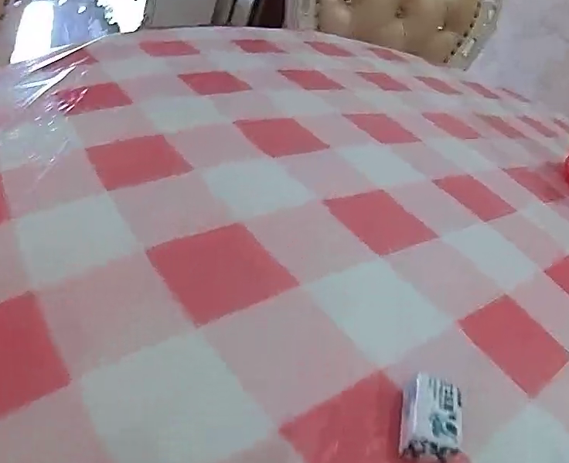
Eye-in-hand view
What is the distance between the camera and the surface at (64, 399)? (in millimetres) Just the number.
152
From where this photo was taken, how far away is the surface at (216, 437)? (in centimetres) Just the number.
15.2
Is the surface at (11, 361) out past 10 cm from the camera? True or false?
True.
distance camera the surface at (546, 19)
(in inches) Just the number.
41.4
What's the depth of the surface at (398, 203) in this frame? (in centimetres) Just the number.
31.0
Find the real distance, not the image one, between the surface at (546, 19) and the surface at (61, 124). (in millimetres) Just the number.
1206
